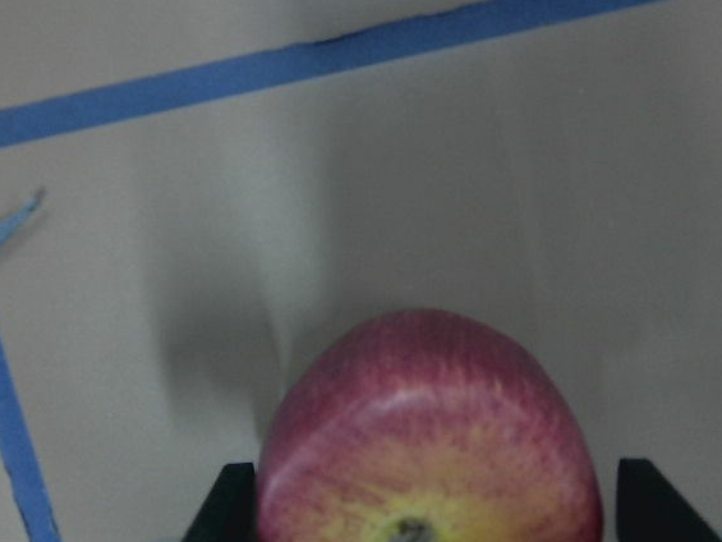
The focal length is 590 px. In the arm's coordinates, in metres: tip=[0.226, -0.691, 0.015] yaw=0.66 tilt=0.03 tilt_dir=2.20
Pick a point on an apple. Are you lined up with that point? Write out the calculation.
Apple: at (424, 448)
Where the gripper would land: (432, 474)
Offset right in the image ~ -0.003 m
Offset up in the image ~ 0.020 m
Image right, in the arm's axes = (cos(yaw), sin(yaw)) = (cos(0.66), sin(0.66)) = (0.790, 0.613)
Image up, in the arm's axes = (-sin(yaw), cos(yaw)) = (-0.613, 0.790)
Move = offset right * image right + offset up * image up = -0.003 * (0.790, 0.613) + 0.020 * (-0.613, 0.790) = (-0.015, 0.014) m
Target = tip + move = (0.226, -0.691) + (-0.015, 0.014) = (0.211, -0.677) m
Distance to move = sqrt((-0.015)**2 + 0.014**2) = 0.021 m
Lined up (within 0.02 m)? 0.021 >= 0.02, so no
